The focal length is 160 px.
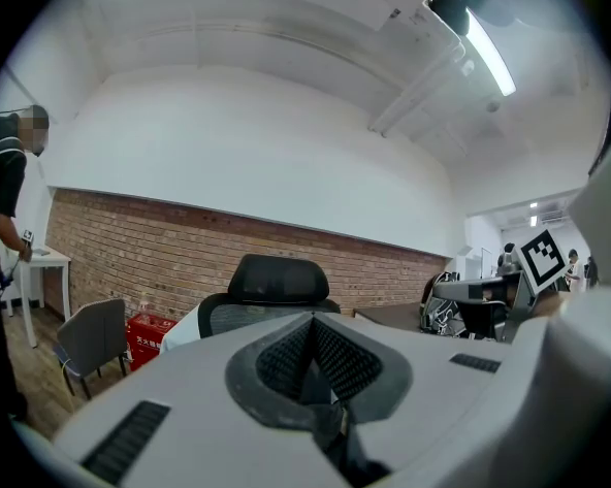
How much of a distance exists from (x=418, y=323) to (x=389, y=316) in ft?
0.818

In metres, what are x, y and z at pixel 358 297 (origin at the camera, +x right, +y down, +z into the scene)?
(0.500, 0.511, 1.396)

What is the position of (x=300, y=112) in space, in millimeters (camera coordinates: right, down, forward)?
(-44, -1208, 1170)

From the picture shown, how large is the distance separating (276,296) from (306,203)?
2.656 ft

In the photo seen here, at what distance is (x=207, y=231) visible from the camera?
1.041 metres

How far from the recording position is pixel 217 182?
0.956 metres

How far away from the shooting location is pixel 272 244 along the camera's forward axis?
118.7 centimetres

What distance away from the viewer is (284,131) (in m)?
1.117

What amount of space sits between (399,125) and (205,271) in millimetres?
2603

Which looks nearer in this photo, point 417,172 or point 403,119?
point 403,119

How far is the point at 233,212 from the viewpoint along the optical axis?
3.258ft

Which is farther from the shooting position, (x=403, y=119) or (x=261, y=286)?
(x=403, y=119)

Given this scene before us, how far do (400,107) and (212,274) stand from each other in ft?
7.293

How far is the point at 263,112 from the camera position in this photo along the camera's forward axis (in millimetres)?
1064

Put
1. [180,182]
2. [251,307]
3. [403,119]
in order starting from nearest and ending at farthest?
1. [251,307]
2. [180,182]
3. [403,119]

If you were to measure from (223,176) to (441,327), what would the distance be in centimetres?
174.3

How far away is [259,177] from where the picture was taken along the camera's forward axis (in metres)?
1.050

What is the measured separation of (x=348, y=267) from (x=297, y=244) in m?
0.517

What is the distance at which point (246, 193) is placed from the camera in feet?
3.346

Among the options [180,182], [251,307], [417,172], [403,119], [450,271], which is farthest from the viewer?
[450,271]

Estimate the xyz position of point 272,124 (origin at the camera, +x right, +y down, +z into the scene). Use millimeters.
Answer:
(-274, -1001, 1089)

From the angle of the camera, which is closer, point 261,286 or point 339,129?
point 261,286

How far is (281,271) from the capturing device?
0.533 m
